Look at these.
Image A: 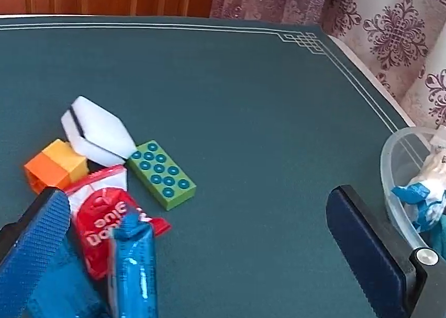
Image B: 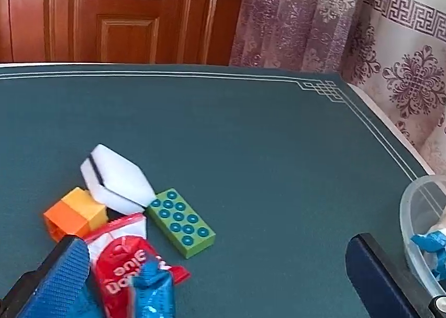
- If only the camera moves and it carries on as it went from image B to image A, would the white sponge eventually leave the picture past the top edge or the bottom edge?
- The top edge
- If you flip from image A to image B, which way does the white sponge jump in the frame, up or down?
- Down
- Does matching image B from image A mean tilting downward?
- No
